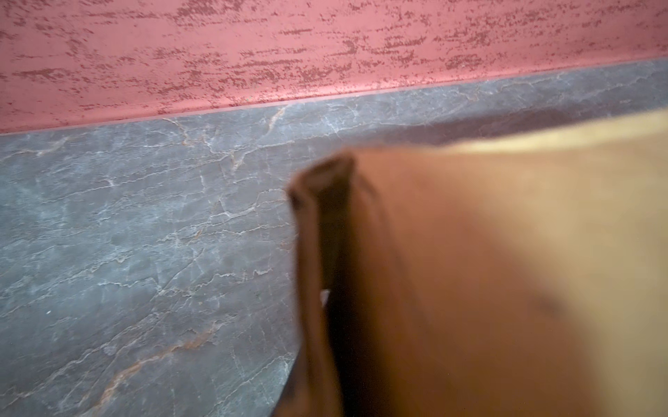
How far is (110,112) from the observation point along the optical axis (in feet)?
1.069

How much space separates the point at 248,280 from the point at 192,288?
48 mm

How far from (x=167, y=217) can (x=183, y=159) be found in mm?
71

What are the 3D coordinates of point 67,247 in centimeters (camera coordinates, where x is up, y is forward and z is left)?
(-3.7, 22.5, 25.3)

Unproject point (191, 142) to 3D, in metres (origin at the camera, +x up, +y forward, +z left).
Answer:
(0.073, 0.284, 0.170)

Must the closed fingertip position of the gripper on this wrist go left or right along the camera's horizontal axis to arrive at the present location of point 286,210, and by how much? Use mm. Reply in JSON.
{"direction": "left", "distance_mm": 45}

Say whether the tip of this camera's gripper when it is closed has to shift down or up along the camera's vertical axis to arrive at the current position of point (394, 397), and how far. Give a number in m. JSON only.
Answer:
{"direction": "down", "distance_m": 0.041}

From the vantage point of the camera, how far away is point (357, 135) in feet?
0.916

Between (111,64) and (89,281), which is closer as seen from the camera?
(89,281)

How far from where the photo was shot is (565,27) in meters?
0.301

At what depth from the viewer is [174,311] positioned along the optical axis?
0.194 metres

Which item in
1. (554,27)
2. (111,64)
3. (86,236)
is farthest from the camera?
(554,27)

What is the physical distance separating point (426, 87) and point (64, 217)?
437mm

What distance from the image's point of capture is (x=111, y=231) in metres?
0.231

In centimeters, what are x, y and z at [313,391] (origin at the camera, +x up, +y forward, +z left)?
(-6.9, 9.4, 0.7)

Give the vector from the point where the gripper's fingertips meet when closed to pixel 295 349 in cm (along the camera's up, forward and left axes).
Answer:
(-5.1, 8.3, 2.7)

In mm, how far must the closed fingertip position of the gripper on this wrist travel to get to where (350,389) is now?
44

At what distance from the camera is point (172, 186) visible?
0.836 ft

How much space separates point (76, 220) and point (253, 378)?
0.239 m

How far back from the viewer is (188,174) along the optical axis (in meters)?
0.261

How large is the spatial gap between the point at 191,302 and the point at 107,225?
0.417 ft

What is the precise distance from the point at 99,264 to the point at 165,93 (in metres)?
0.215

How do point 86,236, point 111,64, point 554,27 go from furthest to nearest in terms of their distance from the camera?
point 554,27, point 111,64, point 86,236

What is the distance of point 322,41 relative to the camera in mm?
281

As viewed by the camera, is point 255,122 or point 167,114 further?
point 167,114

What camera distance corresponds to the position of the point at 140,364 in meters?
0.177
